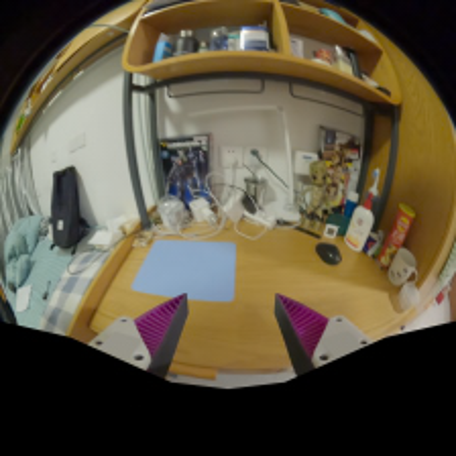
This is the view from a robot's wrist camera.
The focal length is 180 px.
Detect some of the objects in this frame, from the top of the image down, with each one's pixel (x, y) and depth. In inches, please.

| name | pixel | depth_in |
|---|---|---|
| gold robot figurine | [320, 204] | 23.5 |
| blue bottle | [351, 204] | 22.9 |
| white power strip | [263, 218] | 23.6 |
| white spray bottle | [361, 224] | 17.3 |
| black computer mouse | [328, 253] | 17.7 |
| blue mat | [204, 271] | 17.9 |

